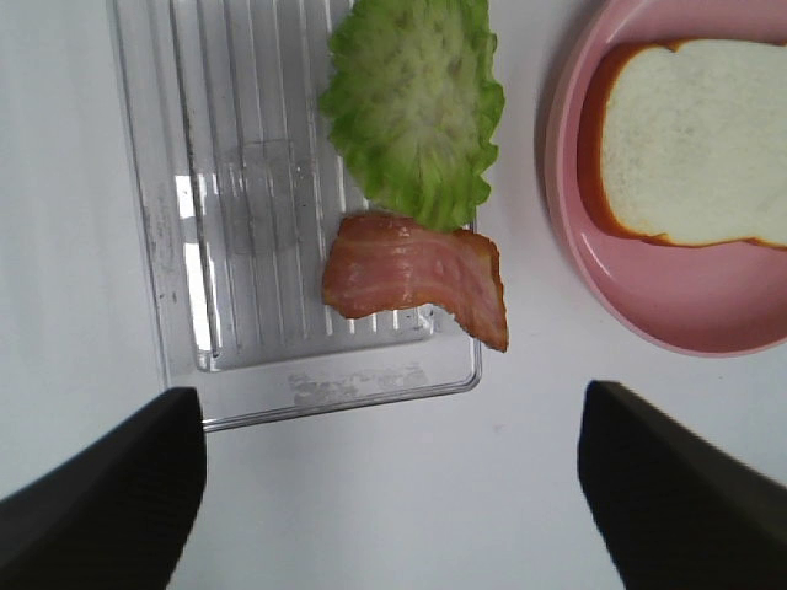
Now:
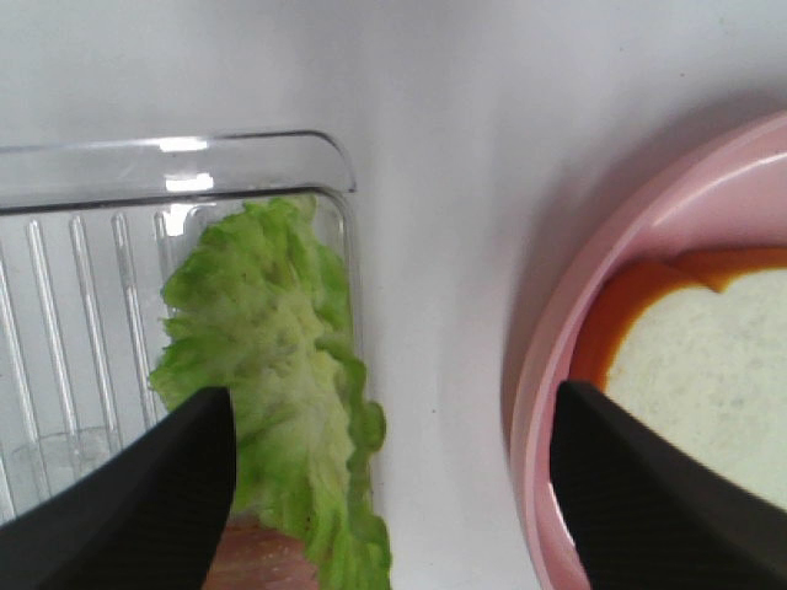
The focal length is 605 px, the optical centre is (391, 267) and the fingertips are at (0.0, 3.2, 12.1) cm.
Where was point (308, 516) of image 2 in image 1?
[416, 194]
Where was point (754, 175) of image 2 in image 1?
out of view
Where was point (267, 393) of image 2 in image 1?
[391, 113]
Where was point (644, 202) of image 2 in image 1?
out of view
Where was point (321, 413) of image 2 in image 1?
[429, 119]
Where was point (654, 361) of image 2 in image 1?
[635, 98]
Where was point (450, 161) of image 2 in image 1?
out of view
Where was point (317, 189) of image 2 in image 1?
out of view
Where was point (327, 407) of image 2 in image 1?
[436, 113]
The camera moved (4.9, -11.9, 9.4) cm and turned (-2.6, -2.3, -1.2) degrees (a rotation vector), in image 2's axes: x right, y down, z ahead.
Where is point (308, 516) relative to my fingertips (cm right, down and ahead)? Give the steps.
Match in image 1: (416, 194)
Lens distortion: small
With the camera's turn undone = (416, 194) rotated by (2.6, 2.3, 1.2) degrees = (442, 167)
Disparity in y = 167 - 516 = -349 px
Pixels from centre = 167 - 267 = -100 px
Depth = (focal length · move down - pixels from centre · move ahead) / disparity = (605 · (-11.9) - (-100) · 9.4) / (-349) = (-7199.5 - (-940)) / (-349) = -6259.5 / (-349) = 17.9 cm
Right of the camera = (x - centre x) · depth / focal length = (308 - 391) · 17.9 / 605 = -2.5 cm
Down from the camera = (y - centre y) · depth / focal length = (516 - 267) · 17.9 / 605 = 7.4 cm
Offset = (right, down, depth) - fingertips = (-2.5, 7.4, 17.9) - (0.0, 3.2, 12.1) = (-2.5, 4.2, 5.8) cm
Between the fingers? no
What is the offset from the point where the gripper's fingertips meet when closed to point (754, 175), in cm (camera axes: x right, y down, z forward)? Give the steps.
Match in image 1: out of view, so can't triangulate
Depth by eye ≈ 19.5 cm
Right of the camera = (x - centre x) · depth / focal length = (754 - 391) · 19.5 / 605 = 11.7 cm
Down from the camera = (y - centre y) · depth / focal length = (175 - 267) · 19.5 / 605 = -3.0 cm
Offset = (right, down, depth) - fingertips = (11.7, -3.0, 19.5) - (0.0, 3.2, 12.1) = (11.7, -6.2, 7.4) cm
Between the fingers? no
